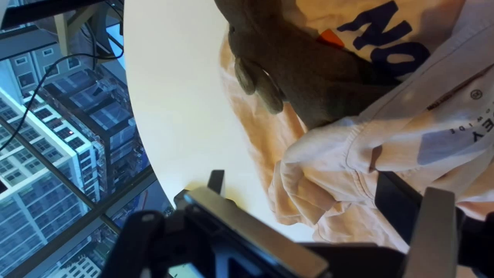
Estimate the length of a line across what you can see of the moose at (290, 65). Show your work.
Real span ≈ 6.7 cm
Endpoints: (265, 104), (311, 35)
Apparent span = sqrt((311 - 265)^2 + (104 - 35)^2) = 83 px
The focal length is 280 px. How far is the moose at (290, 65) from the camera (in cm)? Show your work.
Depth = focal length * real span / apparent span = 280 * 6.7 / 83 = 22.6 cm
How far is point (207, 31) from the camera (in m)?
0.295
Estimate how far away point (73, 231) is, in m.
1.500
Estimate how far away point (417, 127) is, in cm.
18.4
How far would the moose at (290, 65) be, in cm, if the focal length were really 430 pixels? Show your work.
Depth = focal length * real span / apparent span = 430 * 6.7 / 83 = 34.7 cm
